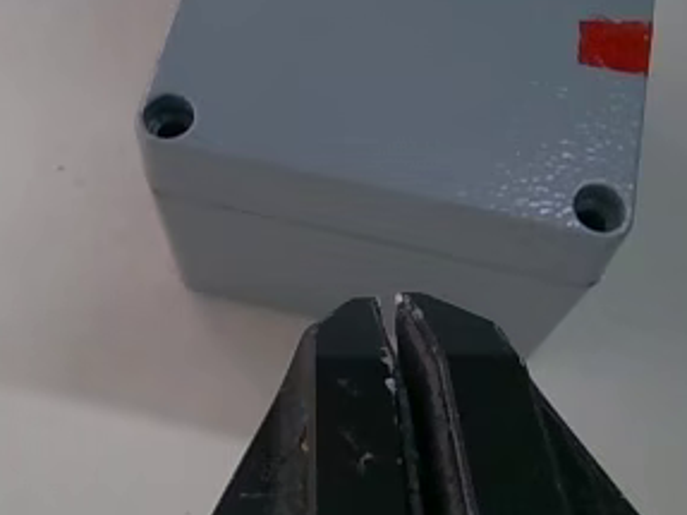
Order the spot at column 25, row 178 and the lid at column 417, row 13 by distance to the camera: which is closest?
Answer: lid at column 417, row 13
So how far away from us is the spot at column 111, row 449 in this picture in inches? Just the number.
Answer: 6.8
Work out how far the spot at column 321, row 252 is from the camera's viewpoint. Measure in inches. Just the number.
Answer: 6.0
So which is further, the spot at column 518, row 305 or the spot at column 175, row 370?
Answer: spot at column 175, row 370
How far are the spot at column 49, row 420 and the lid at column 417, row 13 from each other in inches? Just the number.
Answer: 3.9
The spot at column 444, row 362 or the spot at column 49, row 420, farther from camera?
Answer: spot at column 49, row 420
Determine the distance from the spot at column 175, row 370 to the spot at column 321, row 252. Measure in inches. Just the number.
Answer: 1.7
